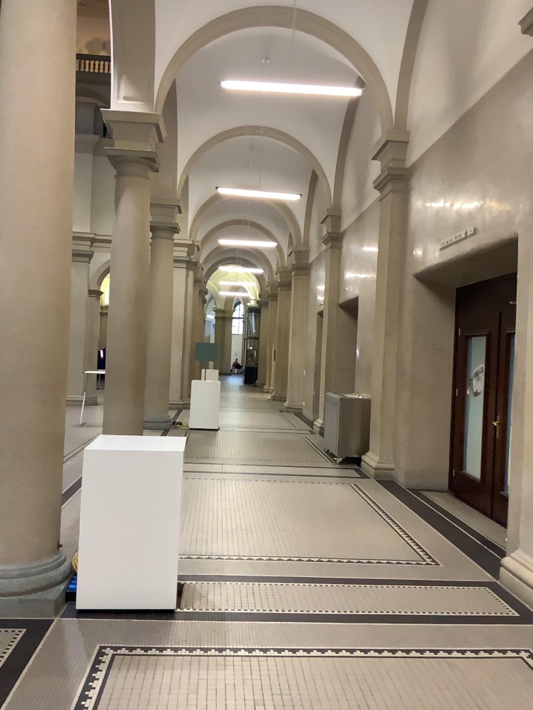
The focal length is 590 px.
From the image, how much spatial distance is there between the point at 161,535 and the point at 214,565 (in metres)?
0.94

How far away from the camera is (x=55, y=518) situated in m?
3.84

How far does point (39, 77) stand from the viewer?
365cm

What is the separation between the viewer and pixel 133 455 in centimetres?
368

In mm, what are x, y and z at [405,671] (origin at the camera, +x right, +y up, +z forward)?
(728, -1687, 3080)

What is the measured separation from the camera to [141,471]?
12.0 ft

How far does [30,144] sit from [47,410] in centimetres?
166

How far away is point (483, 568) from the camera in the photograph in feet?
15.2

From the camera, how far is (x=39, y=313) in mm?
3676

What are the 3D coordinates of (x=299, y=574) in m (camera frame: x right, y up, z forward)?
(0.25, -1.65, 4.31)

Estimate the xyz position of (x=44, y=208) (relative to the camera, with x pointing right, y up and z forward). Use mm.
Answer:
(-1378, 869, 3691)

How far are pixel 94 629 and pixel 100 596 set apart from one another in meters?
0.24

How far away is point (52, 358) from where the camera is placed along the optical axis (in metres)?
3.76

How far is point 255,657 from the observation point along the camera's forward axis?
3.16 m

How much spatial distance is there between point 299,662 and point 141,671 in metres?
0.82

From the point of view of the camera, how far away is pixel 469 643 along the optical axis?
3393 millimetres
